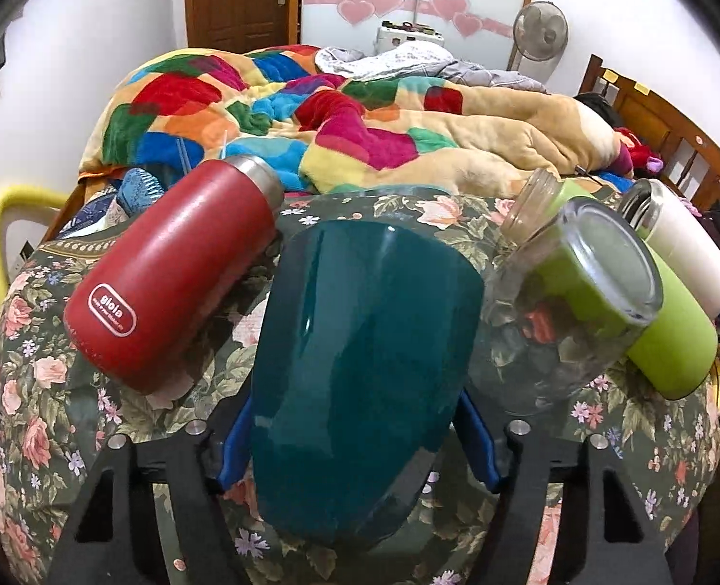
I want to know how far the glossy teal cup at (362, 366) is from the camera. Give it in centimetres. -> 6.3 cm.
I want to know how far the red bottle at (174, 276) is from the camera. Give it in centimetres. -> 10.0 cm.
I want to know how far the patchwork quilt at (310, 113) is from the camera. Give it in centimetres. -> 44.3 cm.
I want to know how far point (599, 222) is from the camera. Give it in centimetres. -> 7.6 cm.
I want to know how far point (415, 394) is from the camera. Give it in centimetres. -> 6.6 cm.
I want to know how far point (421, 327) is from the camera. Give it in centimetres. -> 6.8 cm.
For this photo, is point (501, 283) or point (535, 200) closer to the camera? -> Point (501, 283).
What's the 3D distance the glossy teal cup at (362, 366) to the patchwork quilt at (310, 113) in centimetres? -> 50.9 cm.
